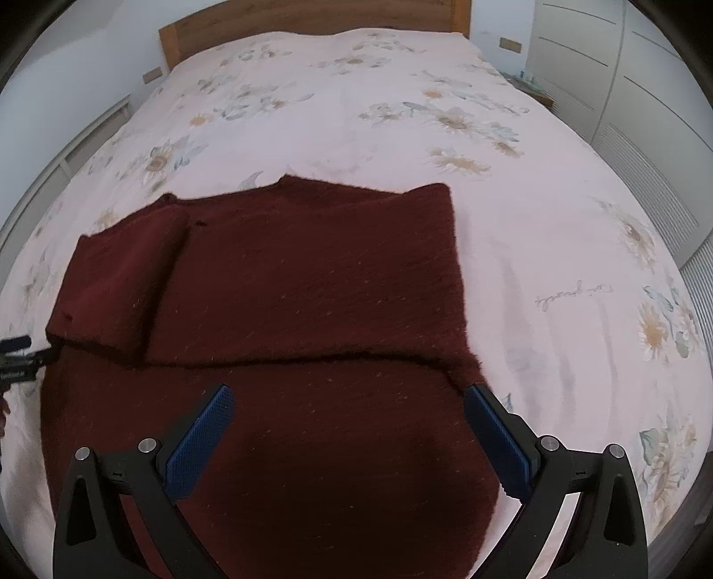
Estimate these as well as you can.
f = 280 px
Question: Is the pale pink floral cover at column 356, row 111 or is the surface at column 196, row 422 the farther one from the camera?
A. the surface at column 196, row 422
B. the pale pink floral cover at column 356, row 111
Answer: B

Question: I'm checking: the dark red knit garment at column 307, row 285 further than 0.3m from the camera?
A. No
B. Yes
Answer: A

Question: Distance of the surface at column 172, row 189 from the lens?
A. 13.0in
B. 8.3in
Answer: A

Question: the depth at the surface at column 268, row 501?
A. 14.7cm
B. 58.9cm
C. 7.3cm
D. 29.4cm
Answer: A

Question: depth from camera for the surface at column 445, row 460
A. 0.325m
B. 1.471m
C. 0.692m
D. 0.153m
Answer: D

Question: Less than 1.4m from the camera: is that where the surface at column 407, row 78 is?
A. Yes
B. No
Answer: A

